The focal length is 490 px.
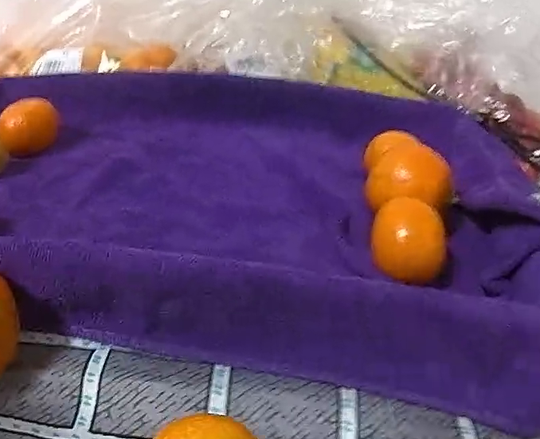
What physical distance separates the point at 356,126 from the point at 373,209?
0.100 meters

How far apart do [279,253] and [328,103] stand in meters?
0.142

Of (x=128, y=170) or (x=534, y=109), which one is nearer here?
(x=128, y=170)

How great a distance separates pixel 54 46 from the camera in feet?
1.256

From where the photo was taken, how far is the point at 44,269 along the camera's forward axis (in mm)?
150

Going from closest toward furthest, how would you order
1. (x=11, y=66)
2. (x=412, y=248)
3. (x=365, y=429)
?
1. (x=365, y=429)
2. (x=412, y=248)
3. (x=11, y=66)

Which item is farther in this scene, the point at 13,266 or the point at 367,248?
the point at 367,248

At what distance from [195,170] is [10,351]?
0.495 ft

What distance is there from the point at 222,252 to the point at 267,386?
71mm

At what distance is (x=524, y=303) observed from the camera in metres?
0.171

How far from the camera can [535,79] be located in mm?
357

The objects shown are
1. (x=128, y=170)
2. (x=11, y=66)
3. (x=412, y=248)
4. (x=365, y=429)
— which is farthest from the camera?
(x=11, y=66)

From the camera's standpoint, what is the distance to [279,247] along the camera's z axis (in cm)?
21.4

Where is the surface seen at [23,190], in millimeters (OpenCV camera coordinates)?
(-130, -21, 242)

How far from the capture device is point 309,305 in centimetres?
14.8

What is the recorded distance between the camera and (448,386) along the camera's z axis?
0.487 ft

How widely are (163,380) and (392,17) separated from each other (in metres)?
0.301

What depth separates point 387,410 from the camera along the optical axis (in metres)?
0.149

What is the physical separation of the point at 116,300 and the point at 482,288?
0.487 ft

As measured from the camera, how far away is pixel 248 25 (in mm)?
366

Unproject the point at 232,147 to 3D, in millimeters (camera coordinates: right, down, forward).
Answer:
(-21, -44, 295)

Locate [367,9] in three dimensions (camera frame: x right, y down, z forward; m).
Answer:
(0.075, -0.160, 0.344)
